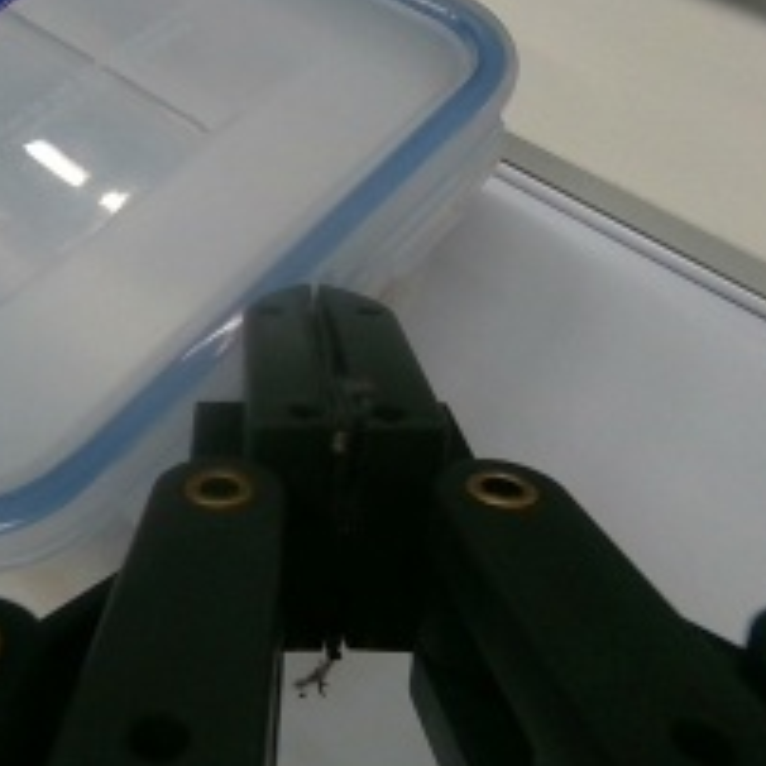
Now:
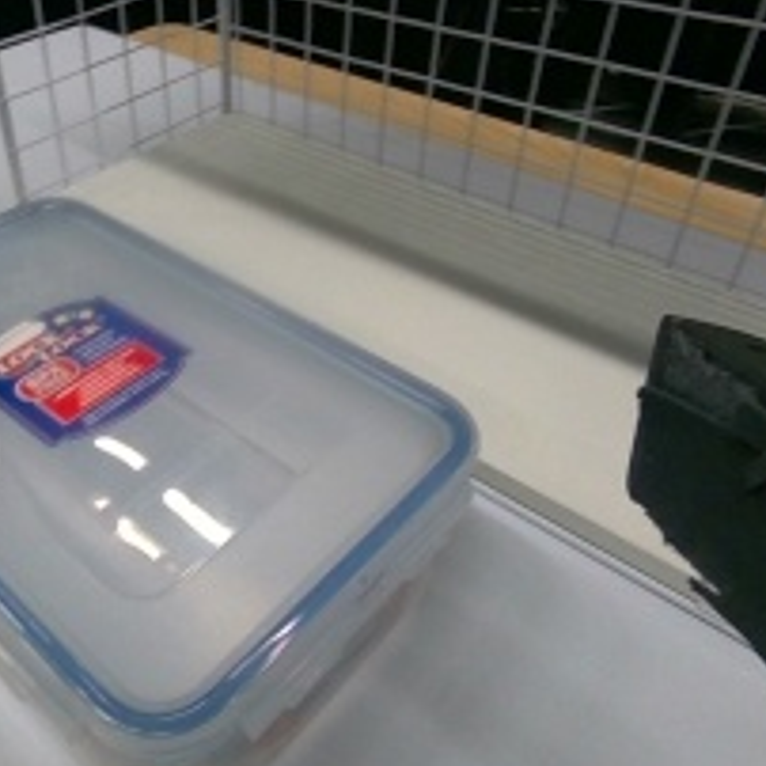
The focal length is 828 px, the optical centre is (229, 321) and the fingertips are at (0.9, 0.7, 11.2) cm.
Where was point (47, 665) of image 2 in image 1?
out of view
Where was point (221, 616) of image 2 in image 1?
[93, 339]
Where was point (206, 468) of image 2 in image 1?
[77, 113]
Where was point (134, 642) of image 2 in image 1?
out of view
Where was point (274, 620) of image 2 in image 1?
[181, 343]
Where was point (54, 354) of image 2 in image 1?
out of view
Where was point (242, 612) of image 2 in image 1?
[128, 332]
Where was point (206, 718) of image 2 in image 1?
[61, 501]
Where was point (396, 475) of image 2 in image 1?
[384, 118]
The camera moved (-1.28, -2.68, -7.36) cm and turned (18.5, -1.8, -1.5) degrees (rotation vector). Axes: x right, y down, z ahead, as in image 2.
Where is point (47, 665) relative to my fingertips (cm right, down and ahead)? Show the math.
In image 1: out of view, so can't triangulate
Estimated depth ≈ 16.5 cm
Right of the camera = (x − centre x) × depth ÷ focal length = (47 − 229) × 16.5 ÷ 828 = -3.6 cm
Down from the camera = (y − centre y) × depth ÷ focal length = (665 − 321) × 16.5 ÷ 828 = 6.9 cm
Offset = (right, down, depth) − fingertips = (-3.6, 6.9, 16.5) − (0.9, 0.7, 11.2) = (-4.5, 6.2, 5.3) cm
If I closed now, would that point be between the fingertips? no
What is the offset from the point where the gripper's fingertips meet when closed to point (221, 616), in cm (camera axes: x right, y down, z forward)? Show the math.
In image 1: (93, 339)
Lens distortion: small
With the camera's turn undone = (93, 339) rotated by (-18.5, 1.8, 1.5) degrees = (108, 614)
Shift in x = 108 − 221 = -113 px
Pixels from centre = 108 − 229 = -121 px
Depth = (focal length × move right − pixels from centre × move ahead) ÷ shift = (828 × (-1.28) − (-121) × (-7.36)) ÷ (-113) = (-1059.84 − 890.56) ÷ (-113) = -1950.4 ÷ (-113) = 17.3 cm
Right of the camera = (x − centre x) × depth ÷ focal length = (221 − 229) × 17.3 ÷ 828 = -0.2 cm
Down from the camera = (y − centre y) × depth ÷ focal length = (616 − 321) × 17.3 ÷ 828 = 6.2 cm
Offset = (right, down, depth) − fingertips = (-0.2, 6.2, 17.3) − (0.9, 0.7, 11.2) = (-1.1, 5.5, 6.1) cm
If I closed now, would that point be between the fingertips? no
